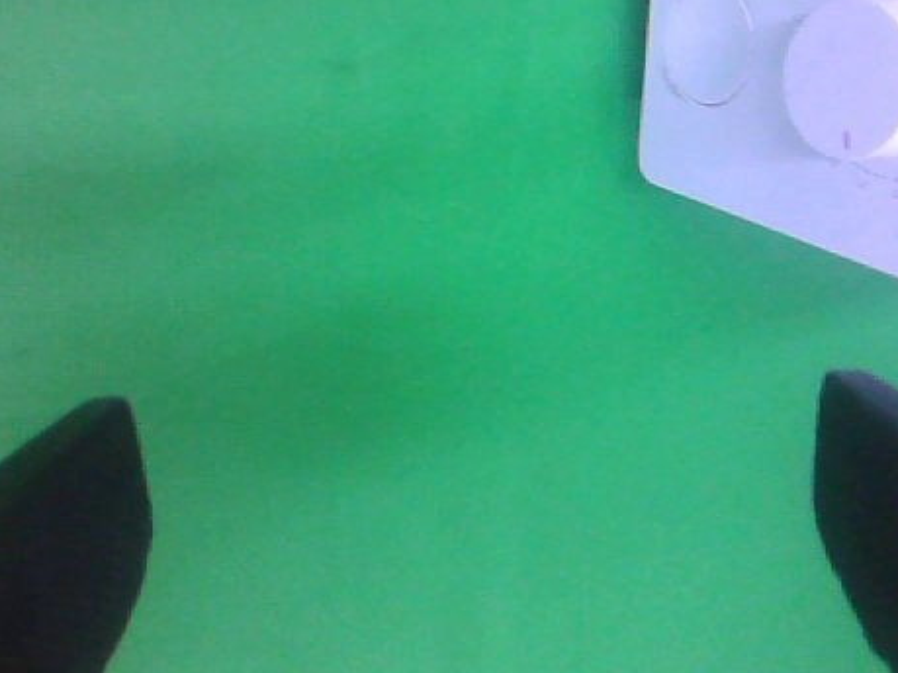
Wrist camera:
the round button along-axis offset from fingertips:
16.3cm
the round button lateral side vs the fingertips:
Right
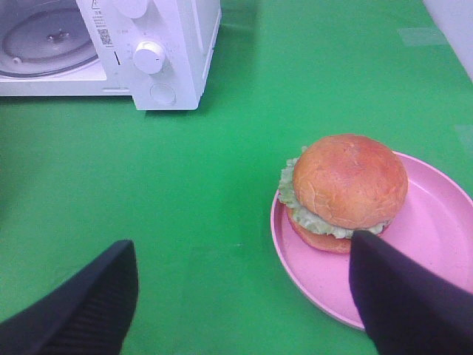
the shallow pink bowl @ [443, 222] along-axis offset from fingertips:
23.9cm
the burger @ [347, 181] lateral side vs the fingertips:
Right
